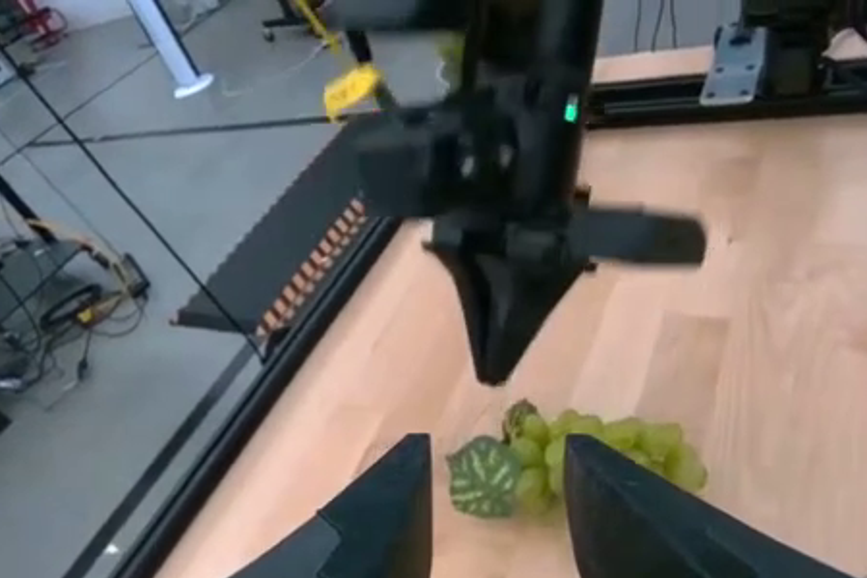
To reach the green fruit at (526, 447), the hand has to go right.
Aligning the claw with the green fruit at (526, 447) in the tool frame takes 0.042 m to the right and 0.128 m down.
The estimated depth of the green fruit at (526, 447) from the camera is 0.382 m.
